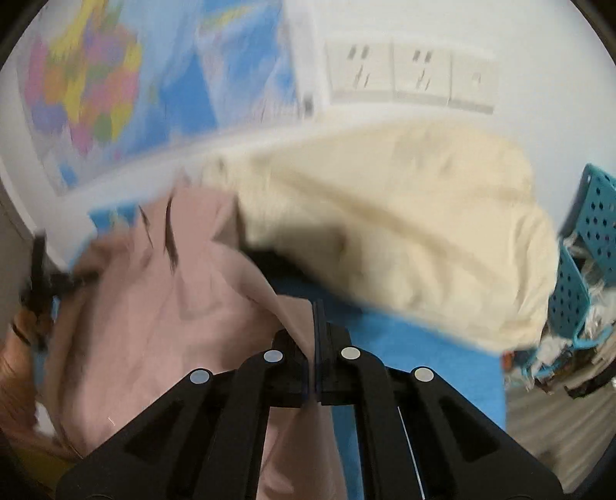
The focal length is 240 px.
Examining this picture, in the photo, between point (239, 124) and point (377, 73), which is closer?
point (377, 73)

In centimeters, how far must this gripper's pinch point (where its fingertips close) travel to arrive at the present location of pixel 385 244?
8.9

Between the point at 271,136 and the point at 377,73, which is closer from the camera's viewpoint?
the point at 377,73

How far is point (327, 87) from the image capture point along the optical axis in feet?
0.85

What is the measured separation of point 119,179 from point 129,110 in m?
0.20

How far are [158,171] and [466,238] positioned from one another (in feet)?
1.68

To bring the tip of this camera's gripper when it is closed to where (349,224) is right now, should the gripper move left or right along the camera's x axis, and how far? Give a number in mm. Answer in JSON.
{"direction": "right", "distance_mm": 30}

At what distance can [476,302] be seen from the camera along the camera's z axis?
0.515 feet

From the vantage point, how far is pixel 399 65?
214mm

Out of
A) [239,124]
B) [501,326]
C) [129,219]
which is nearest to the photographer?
[501,326]

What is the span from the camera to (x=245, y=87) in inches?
10.55

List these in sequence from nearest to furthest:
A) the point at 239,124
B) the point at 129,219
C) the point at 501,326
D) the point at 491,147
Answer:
the point at 501,326, the point at 491,147, the point at 239,124, the point at 129,219

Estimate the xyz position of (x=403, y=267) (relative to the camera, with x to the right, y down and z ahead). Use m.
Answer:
(0.071, 0.011, 0.176)

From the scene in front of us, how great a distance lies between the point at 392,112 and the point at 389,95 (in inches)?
1.01

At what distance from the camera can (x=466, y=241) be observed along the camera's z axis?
0.17 m

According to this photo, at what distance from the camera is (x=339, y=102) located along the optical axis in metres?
0.27

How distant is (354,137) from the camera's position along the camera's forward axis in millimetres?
276

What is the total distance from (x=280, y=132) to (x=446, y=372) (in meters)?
0.38

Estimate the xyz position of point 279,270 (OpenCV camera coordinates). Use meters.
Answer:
(-0.041, 0.021, 0.309)

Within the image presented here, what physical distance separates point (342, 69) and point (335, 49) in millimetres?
29

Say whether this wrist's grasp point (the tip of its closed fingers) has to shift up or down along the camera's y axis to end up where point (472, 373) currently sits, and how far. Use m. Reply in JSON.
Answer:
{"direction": "down", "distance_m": 0.096}

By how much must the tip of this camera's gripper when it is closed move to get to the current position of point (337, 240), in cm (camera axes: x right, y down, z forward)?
(2.0, -4.7, 6.6)

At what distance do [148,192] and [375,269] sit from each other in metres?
0.51

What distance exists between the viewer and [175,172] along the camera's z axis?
1.286 feet

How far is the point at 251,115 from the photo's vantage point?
302 millimetres

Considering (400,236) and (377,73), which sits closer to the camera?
(400,236)

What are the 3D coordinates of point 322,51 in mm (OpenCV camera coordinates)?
(13, -252, 220)
